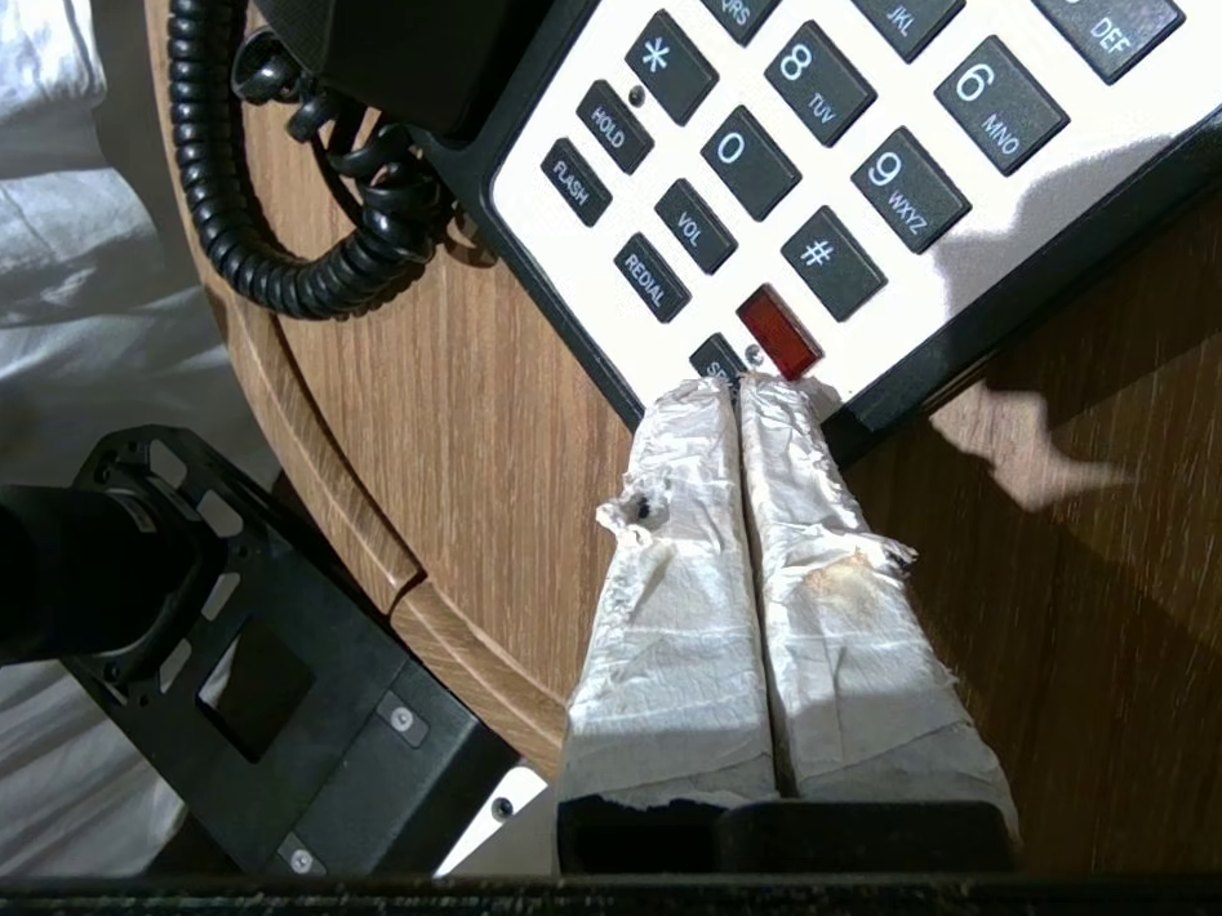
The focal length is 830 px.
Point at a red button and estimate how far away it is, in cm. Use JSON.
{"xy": [780, 333], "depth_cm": 13.2}
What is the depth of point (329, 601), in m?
0.428
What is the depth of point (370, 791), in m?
0.410
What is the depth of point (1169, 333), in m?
0.139
